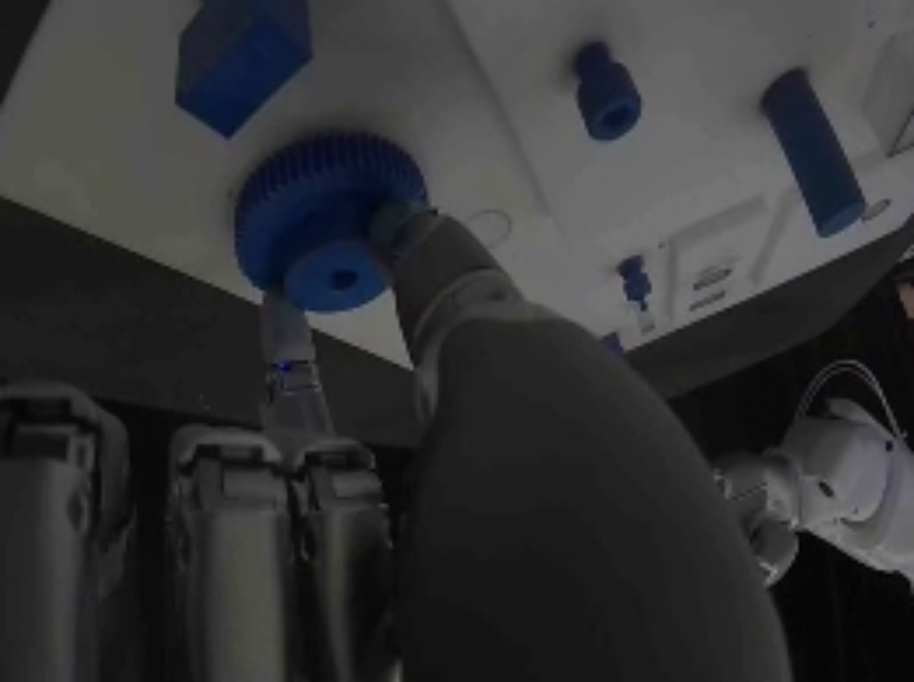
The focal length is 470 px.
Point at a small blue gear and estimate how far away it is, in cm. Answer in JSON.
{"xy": [306, 218], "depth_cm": 12.4}
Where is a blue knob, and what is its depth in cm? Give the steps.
Position in the image: (607, 103)
Edges: (587, 48), (622, 136)
Size in pixels = sqrt((622 - 587)^2 + (136 - 48)^2) = 95 px
Physical size ≈ 1.7 cm
Distance = focal length * physical size / size in pixels = 470 * 1.7 / 95 = 8.4 cm
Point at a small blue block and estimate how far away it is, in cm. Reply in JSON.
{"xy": [246, 36], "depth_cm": 6.1}
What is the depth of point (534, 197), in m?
0.16
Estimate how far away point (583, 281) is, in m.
0.23
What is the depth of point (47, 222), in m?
0.12
